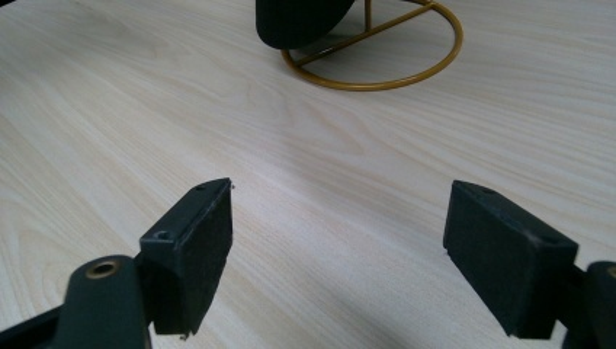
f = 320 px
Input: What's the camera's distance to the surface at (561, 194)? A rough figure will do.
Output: 17 cm
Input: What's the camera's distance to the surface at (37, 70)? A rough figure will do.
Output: 33 cm
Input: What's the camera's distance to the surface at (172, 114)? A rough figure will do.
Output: 26 cm
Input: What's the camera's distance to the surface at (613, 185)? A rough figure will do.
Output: 17 cm
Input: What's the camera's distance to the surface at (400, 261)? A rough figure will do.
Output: 16 cm
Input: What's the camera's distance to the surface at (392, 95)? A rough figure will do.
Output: 23 cm
